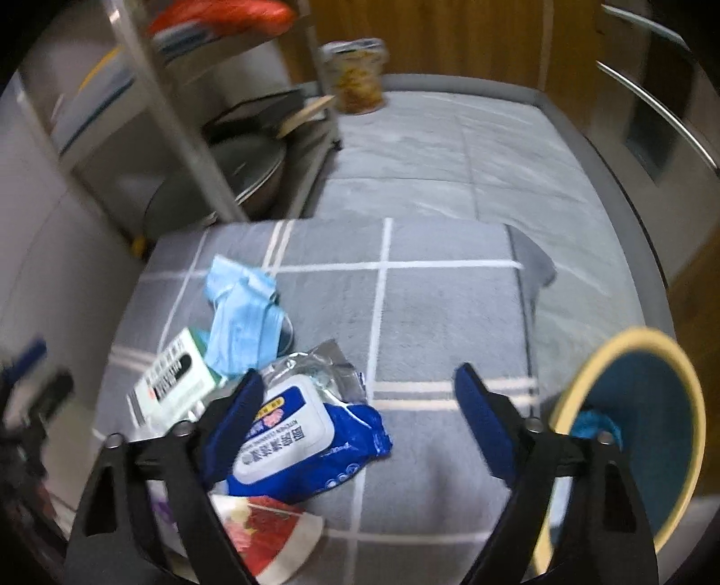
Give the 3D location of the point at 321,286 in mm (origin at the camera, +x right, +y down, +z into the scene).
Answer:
(-39, -11, 271)

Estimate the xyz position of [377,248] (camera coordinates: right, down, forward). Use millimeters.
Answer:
(17, -51, 283)

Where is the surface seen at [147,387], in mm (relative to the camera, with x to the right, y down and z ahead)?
(-221, 93, 213)

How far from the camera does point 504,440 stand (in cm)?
6.3

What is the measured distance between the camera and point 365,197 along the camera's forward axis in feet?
2.184

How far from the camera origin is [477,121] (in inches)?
32.59

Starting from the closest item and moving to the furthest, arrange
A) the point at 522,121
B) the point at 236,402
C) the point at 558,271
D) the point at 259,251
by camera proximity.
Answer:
the point at 236,402, the point at 259,251, the point at 558,271, the point at 522,121

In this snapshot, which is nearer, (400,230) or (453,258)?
(453,258)

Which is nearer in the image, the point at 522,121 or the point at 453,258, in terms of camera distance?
the point at 453,258

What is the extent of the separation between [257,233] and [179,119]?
177 mm

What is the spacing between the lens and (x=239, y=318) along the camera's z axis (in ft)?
0.703

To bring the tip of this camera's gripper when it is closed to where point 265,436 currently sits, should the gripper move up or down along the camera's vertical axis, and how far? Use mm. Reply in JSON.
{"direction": "down", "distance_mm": 65}

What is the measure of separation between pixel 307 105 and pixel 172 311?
60.7 cm

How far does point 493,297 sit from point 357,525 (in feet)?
0.746

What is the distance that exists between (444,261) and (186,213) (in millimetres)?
414

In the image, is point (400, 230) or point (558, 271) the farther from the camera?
point (558, 271)

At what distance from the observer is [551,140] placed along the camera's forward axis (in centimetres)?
74.0

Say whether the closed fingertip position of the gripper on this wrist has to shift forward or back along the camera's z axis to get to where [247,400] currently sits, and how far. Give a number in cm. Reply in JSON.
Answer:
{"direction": "back", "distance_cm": 4.1}

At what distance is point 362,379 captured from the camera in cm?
22.1

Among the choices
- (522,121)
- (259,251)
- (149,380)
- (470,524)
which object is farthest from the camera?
(522,121)

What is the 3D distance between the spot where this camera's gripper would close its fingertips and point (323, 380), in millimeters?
82

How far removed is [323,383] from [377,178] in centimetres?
63.3

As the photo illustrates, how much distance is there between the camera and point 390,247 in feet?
0.921

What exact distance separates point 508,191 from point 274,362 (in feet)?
2.299

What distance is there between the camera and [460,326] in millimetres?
228

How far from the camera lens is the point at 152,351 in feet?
0.859

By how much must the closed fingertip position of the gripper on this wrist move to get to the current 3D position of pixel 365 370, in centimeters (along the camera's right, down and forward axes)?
(0.2, 2.4, 9.5)
